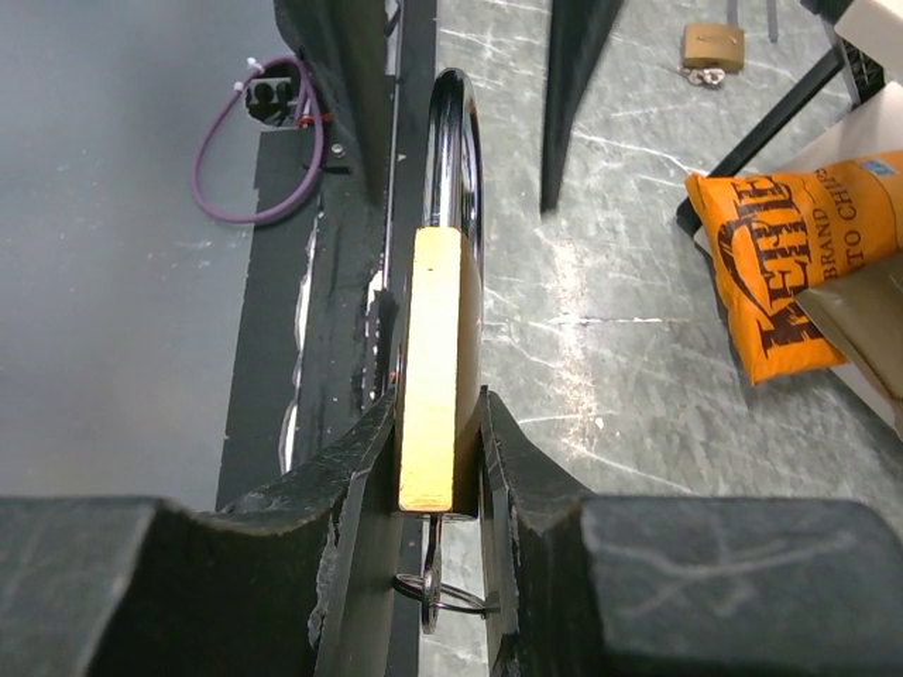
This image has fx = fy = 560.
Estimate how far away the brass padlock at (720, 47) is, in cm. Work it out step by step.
Actual size ≈ 5.9 cm
Edges: (682, 43), (744, 50)
Size in pixels = √((744 − 682)² + (50 − 43)²) = 62 px
Distance = focal length × actual size ÷ size in pixels = 560 × 5.9 ÷ 62 = 53.3 cm
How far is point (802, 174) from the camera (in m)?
0.428
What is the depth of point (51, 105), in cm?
55.6
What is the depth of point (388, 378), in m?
0.444
